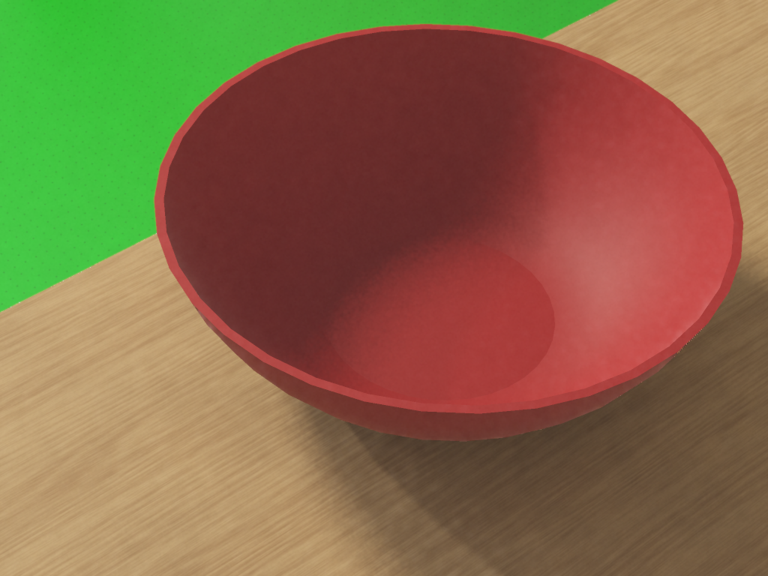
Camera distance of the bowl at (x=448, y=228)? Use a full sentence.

The depth of the bowl at (x=448, y=228) is 59.6cm.

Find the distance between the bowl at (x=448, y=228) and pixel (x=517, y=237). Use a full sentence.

Taking depth into account, the bowl at (x=448, y=228) and pixel (x=517, y=237) are 2.5cm apart.

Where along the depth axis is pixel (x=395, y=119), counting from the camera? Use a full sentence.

Pixel (x=395, y=119) has a depth from the camera of 60.0cm.

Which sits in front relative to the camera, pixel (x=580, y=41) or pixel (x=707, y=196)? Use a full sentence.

Comparing how far pixel (x=580, y=41) and pixel (x=707, y=196) are from the camera, the nearer is pixel (x=707, y=196).

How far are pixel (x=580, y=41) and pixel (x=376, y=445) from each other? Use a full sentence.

A straight line from pixel (x=580, y=41) to pixel (x=376, y=445) would be 23.4cm long.

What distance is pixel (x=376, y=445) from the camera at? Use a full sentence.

From the viewpoint of this photo, pixel (x=376, y=445) is 52.9cm away.

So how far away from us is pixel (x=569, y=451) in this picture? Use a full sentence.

The camera is separated from pixel (x=569, y=451) by 53.0cm.

